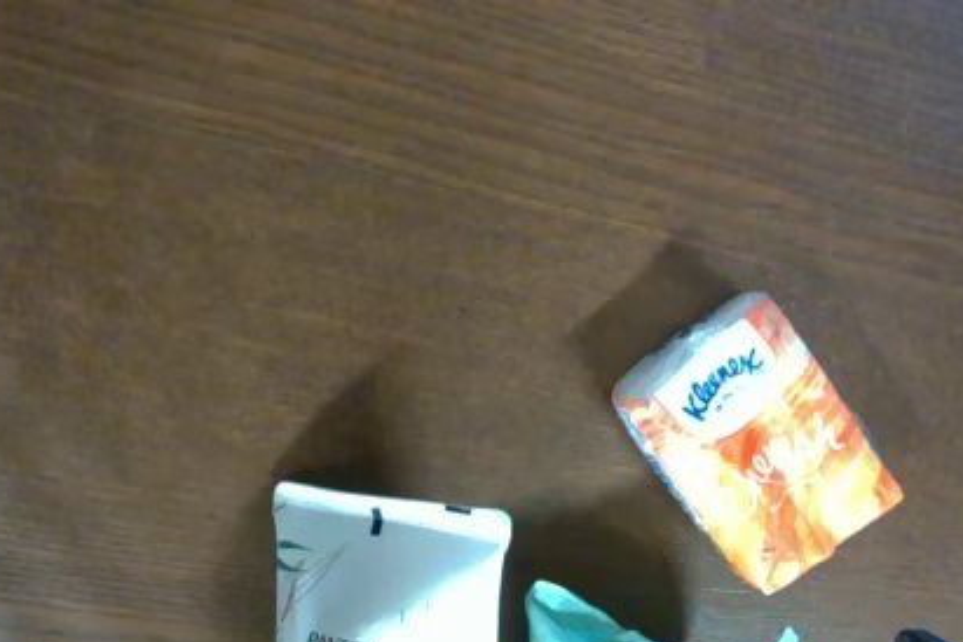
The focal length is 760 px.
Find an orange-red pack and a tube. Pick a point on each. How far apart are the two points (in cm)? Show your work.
Orange-red pack: pixel (746, 429), depth ≈ 21.6 cm
Tube: pixel (387, 561), depth ≈ 20.5 cm
Offset in the image plane ≈ 10.7 cm
Depth offset = 21.6 − 20.5 = 1.1 cm
Distance = √(offset in the image plane² + depth offset²) = √(10.7² + 1.1²) = 10.8 cm
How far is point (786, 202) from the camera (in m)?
0.24
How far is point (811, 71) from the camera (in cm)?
23.3
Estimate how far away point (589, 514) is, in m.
0.24
